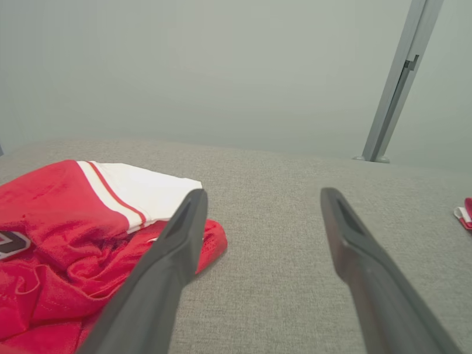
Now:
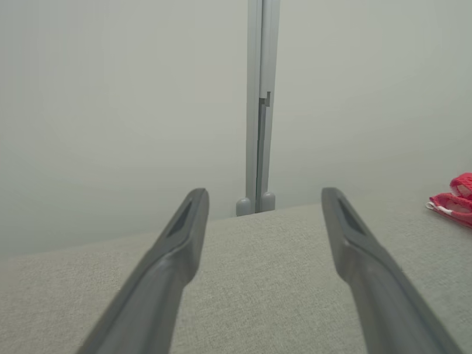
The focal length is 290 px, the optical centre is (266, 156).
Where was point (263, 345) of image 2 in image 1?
[407, 241]
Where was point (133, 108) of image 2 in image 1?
[291, 50]
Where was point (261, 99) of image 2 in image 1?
[407, 62]
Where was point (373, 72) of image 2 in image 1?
out of view
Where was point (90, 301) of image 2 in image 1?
[268, 178]
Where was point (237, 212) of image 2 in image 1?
hidden
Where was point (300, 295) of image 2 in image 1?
[438, 221]
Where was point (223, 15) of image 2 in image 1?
out of view
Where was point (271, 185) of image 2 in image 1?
[389, 150]
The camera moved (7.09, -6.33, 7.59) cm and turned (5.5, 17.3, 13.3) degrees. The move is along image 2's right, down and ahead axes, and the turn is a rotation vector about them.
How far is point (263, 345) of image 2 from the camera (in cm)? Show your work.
Match in image 1: (407, 241)
Lens distortion: small
With the camera's turn undone = (407, 241) rotated by (-5.5, -17.3, -13.3) degrees = (330, 239)
Disparity in y = 239 − 345 = -106 px
Pixels from centre = 239 − 156 = 83 px
Depth = (focal length × move down − pixels from centre × move ahead) ÷ disparity = (290 × (-6.33) − 83 × 7.59) ÷ (-106) = (-1835.7 − 629.97) ÷ (-106) = -2465.67 ÷ (-106) = 23.3 cm
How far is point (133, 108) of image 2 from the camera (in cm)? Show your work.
Match in image 1: (291, 50)
Lens distortion: small
With the camera's turn undone = (291, 50) rotated by (-5.5, -17.3, -13.3) degrees = (181, 85)
Disparity in x = 181 − 133 = 48 px
Pixels from centre = 181 − 266 = -85 px
Depth = (focal length × move right − pixels from centre × move ahead) ÷ disparity = (290 × 7.09 − (-85) × 7.59) ÷ 48 = (2056.1 − (-645.15)) ÷ 48 = 2701.25 ÷ 48 = 56.3 cm
